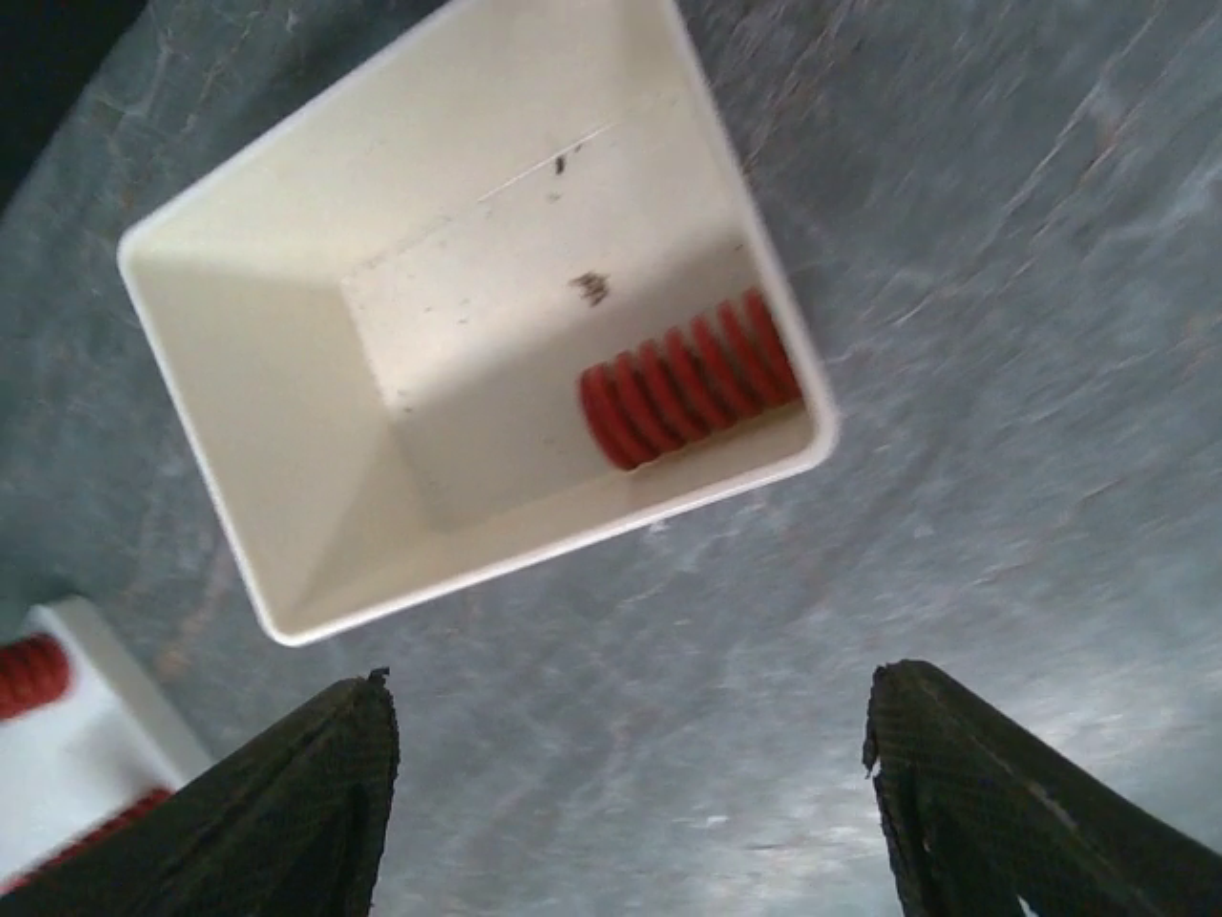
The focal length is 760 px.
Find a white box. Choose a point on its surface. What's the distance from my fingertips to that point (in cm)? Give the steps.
Where the fingertips would meet: pixel (608, 730), depth ≈ 9.6 cm
White box: pixel (270, 381), depth ≈ 20.6 cm
Forward = object depth - fingertip depth = 20.6 - 9.6 = 11.0 cm
Right of the fingertips ≈ -9.1 cm
Down from the fingertips ≈ -5.7 cm
Distance = √(forward² + right² + down²) = √(11.0² + (-9.1)² + (-5.7)²) = 15.4 cm
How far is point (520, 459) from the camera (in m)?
0.23
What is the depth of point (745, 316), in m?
0.18
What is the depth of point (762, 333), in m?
0.18
